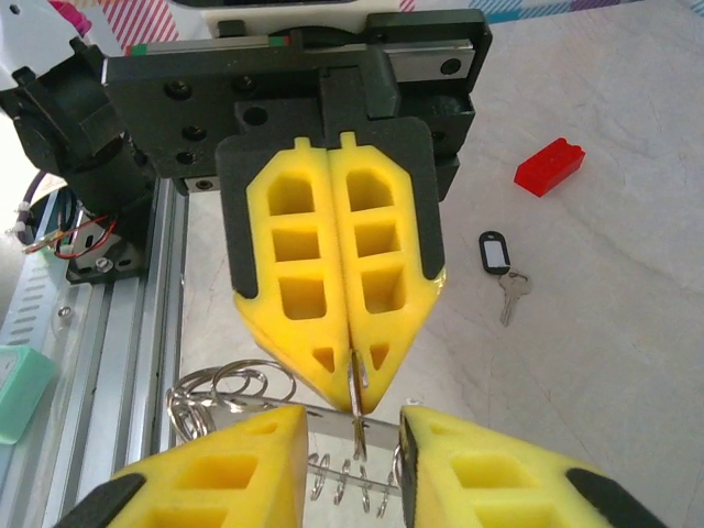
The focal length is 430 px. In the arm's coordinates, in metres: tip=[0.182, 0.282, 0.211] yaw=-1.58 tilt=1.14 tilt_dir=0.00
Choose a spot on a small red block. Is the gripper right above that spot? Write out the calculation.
Small red block: at (549, 167)
Where the gripper would land: (354, 432)
Error right in the picture ≈ 0.184 m
Error up in the picture ≈ 0.292 m
Picture right, in the arm's axes = (cos(yaw), sin(yaw)) = (cos(-1.58), sin(-1.58)) = (-0.009, -1.000)
Picture up, in the arm's axes = (-sin(yaw), cos(yaw)) = (1.000, -0.009)
Move = error right × picture right + error up × picture up = 0.184 × (-0.009, -1.000) + 0.292 × (1.000, -0.009) = (0.290, -0.187) m
New position = tip + move = (0.182, 0.282) + (0.290, -0.187) = (0.472, 0.095) m
Distance to move = √(0.290² + (-0.187)²) = 0.345 m
Lined up (within 0.02 m)? 0.345 ≥ 0.02, so no
